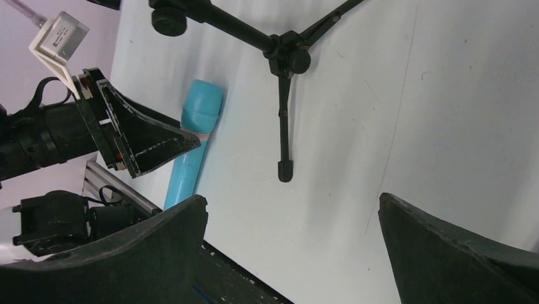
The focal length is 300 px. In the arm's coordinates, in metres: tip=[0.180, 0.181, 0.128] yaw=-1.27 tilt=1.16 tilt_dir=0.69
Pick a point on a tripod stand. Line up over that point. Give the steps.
Tripod stand: pixel (283, 48)
Spot straight below the gripper: (387, 201)
Error right in the picture ≈ -0.071 m
Error up in the picture ≈ 0.136 m
Picture right, in the arm's axes = (cos(yaw), sin(yaw)) = (cos(-1.27), sin(-1.27)) = (0.296, -0.955)
Picture up, in the arm's axes = (-sin(yaw), cos(yaw)) = (0.955, 0.296)
Move = error right * picture right + error up * picture up = -0.071 * (0.296, -0.955) + 0.136 * (0.955, 0.296) = (0.109, 0.108) m
Target = tip + move = (0.180, 0.181) + (0.109, 0.108) = (0.289, 0.289) m
Distance to move = sqrt(0.109^2 + 0.108^2) = 0.153 m
Lined up already (within 0.02 m)? 0.153 >= 0.02, so no
